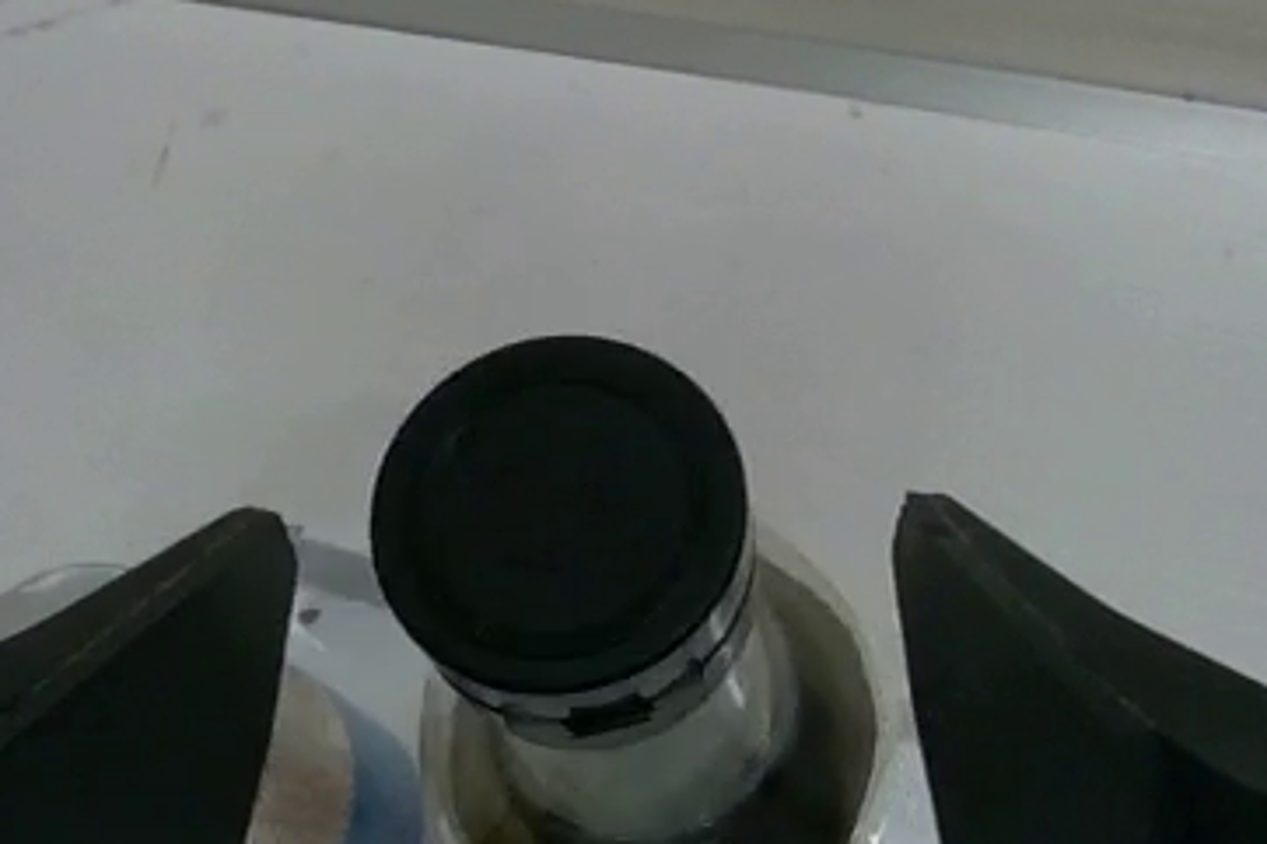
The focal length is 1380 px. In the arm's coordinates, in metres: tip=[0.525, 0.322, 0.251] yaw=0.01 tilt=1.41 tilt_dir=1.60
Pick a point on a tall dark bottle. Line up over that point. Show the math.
Tall dark bottle: pixel (561, 513)
Going straight down, the gripper lands at: (589, 534)
Gap right in the image: about 0.003 m
Gap up in the image: about -0.011 m
Image right, in the arm's axes = (cos(yaw), sin(yaw)) = (cos(0.01), sin(0.01)) = (1.000, 0.010)
Image up, in the arm's axes = (-sin(yaw), cos(yaw)) = (-0.010, 1.000)
Move = gap right * image right + gap up * image up = 0.003 * (1.000, 0.010) + (-0.011) * (-0.010, 1.000) = (0.003, -0.011) m
Target = tip + move = (0.525, 0.322) + (0.003, -0.011) = (0.528, 0.311) m
Distance to move = sqrt(0.003^2 + (-0.011)^2) = 0.011 m
Lined up before moving (within 0.02 m)? 0.011 < 0.02, so yes
